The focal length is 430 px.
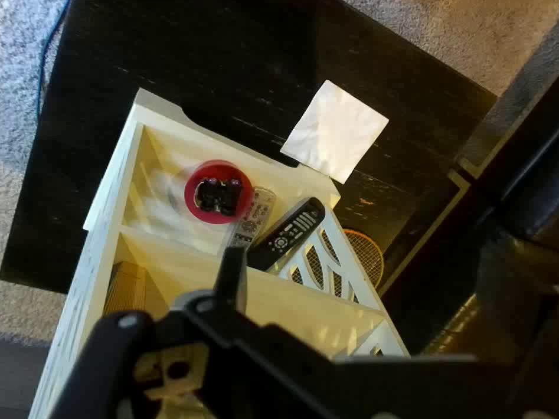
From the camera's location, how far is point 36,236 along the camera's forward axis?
0.899m

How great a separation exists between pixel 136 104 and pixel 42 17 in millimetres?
535

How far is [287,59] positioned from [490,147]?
0.926 meters

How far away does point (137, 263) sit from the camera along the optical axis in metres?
0.486

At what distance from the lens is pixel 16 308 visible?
148.8 centimetres

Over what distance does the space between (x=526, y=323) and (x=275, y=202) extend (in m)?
0.724

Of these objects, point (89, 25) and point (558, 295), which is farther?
point (89, 25)

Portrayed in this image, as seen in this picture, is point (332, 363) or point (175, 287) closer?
point (332, 363)

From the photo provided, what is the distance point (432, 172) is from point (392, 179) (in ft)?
0.304

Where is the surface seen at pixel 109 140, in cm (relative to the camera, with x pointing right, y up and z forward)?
(-32.1, 13.0, 82.0)

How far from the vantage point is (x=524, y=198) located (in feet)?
3.806

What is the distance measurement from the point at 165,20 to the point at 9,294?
1.179 meters

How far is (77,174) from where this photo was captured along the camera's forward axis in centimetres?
84.6

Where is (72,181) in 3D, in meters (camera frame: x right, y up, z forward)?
(-0.406, 0.055, 0.850)

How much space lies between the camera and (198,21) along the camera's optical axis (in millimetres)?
742

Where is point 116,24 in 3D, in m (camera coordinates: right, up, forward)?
(-0.270, 0.307, 0.723)

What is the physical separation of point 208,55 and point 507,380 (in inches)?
30.31

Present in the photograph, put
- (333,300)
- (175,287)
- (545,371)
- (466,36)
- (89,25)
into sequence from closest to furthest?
1. (545,371)
2. (175,287)
3. (333,300)
4. (89,25)
5. (466,36)

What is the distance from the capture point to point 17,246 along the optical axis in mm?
905

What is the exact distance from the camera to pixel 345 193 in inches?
37.75

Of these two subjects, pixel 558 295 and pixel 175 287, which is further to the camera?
pixel 175 287

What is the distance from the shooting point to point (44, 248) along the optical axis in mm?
918

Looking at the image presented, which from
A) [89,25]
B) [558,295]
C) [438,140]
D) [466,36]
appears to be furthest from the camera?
[466,36]
